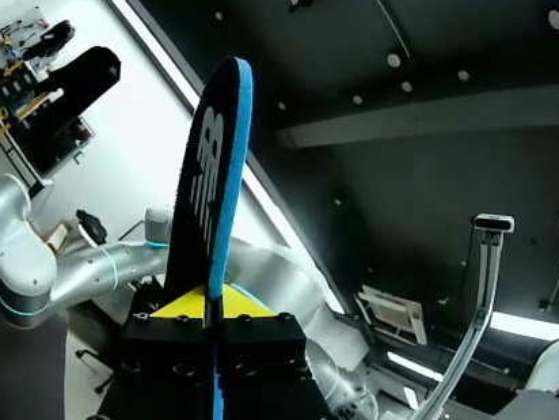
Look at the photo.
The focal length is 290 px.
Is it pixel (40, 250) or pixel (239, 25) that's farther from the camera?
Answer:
Pixel (239, 25)
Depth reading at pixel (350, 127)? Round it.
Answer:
2.4 m
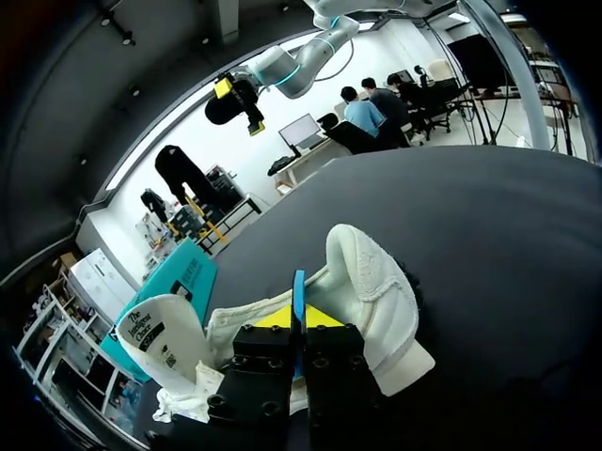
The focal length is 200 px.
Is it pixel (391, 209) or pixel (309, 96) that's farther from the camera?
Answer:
Pixel (309, 96)
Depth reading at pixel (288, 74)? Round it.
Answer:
0.4 m
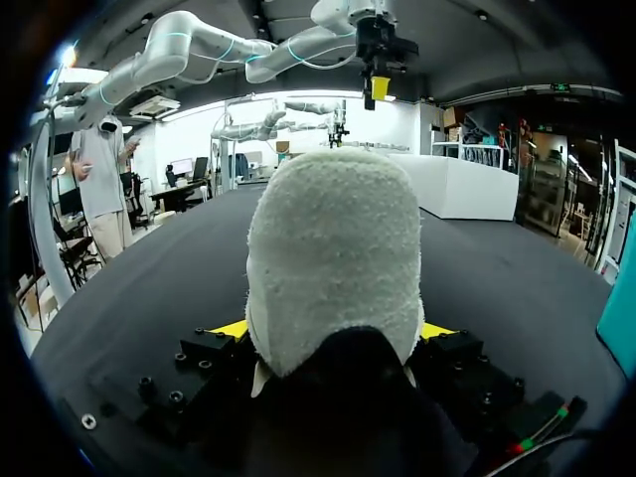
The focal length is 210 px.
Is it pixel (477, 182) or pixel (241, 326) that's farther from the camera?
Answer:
Pixel (477, 182)
